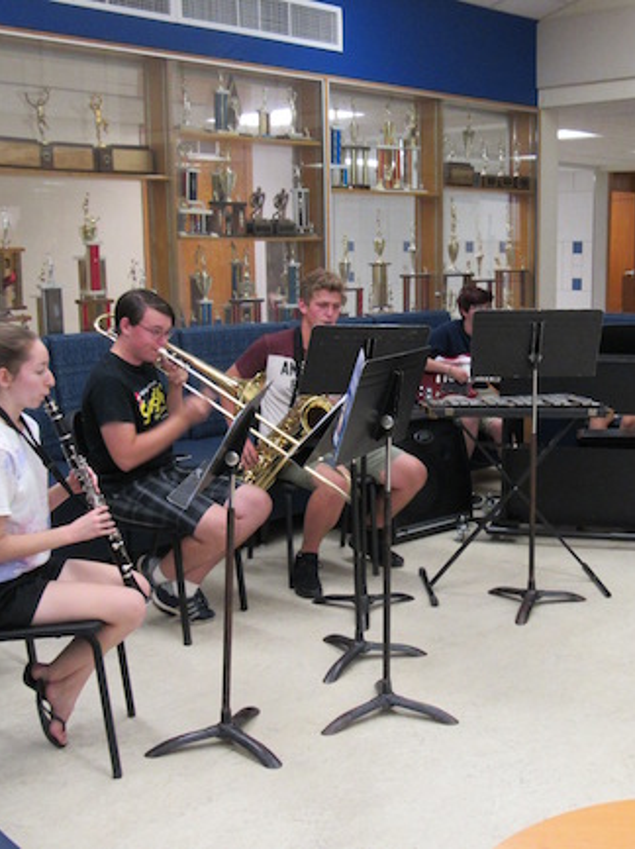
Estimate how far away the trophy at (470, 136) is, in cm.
750.4
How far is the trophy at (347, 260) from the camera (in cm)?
685.9
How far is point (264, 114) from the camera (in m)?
6.270
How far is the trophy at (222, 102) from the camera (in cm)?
605.5
